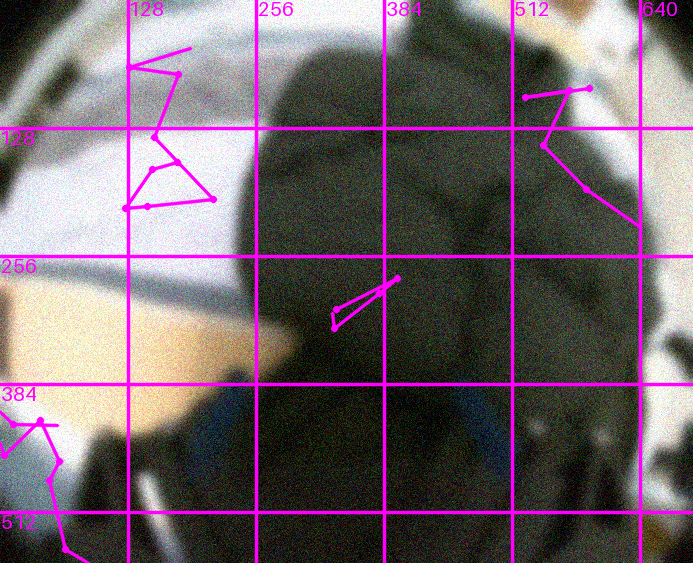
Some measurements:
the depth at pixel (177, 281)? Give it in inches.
8in or so.
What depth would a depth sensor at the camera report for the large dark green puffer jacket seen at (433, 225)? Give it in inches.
6in from the camera.
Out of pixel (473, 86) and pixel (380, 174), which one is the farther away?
pixel (473, 86)
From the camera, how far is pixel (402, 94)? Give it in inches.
Estimated at 6in.
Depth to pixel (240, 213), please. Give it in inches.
Roughly 6in from the viewpoint.
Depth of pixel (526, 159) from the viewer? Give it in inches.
6in.
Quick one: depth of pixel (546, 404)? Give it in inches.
Roughly 5in.
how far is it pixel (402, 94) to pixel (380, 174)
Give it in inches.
roughly 3in
